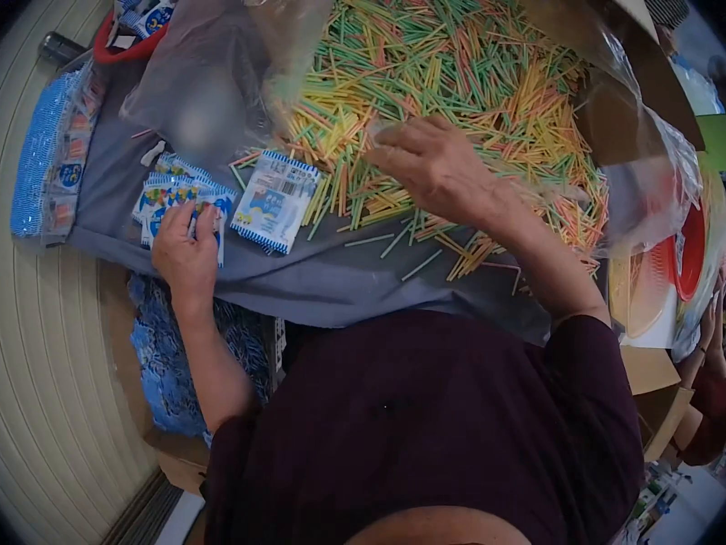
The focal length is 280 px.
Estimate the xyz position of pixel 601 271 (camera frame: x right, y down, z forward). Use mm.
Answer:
(409, -3, 350)

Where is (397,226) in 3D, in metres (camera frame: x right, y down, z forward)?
(0.042, -0.057, 0.337)

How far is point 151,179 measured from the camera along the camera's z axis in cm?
28.0

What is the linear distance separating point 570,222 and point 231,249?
487 millimetres

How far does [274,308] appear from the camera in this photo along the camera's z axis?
0.358 meters

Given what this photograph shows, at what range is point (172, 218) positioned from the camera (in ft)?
0.825

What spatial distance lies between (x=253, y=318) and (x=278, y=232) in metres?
0.264

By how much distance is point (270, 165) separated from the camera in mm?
307

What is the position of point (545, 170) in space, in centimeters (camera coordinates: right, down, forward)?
(26.3, -14.7, 32.0)

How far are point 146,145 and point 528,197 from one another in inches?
22.55

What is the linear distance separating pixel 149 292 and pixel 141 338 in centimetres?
13.6

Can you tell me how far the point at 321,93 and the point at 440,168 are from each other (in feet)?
0.600

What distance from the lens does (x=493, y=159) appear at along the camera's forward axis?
31.4 centimetres

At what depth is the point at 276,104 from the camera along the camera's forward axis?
0.269 meters

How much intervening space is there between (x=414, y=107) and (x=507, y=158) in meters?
0.139

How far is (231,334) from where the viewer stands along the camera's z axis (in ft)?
1.722

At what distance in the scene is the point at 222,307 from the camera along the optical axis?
513 mm

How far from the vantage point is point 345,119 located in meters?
0.293
